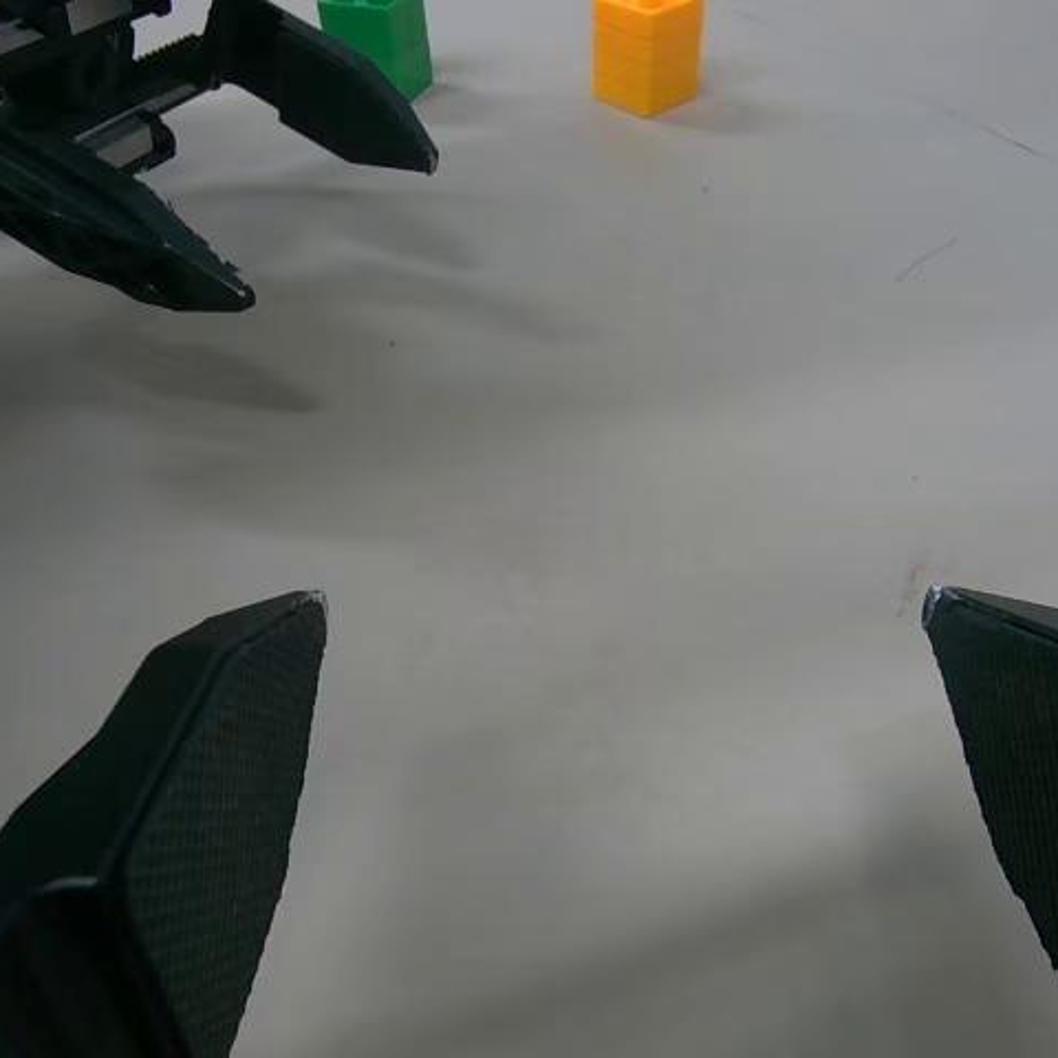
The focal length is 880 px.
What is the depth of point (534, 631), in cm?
17.9
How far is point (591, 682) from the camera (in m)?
0.168
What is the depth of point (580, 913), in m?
0.132
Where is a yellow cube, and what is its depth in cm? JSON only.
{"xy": [646, 38], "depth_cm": 33.3}
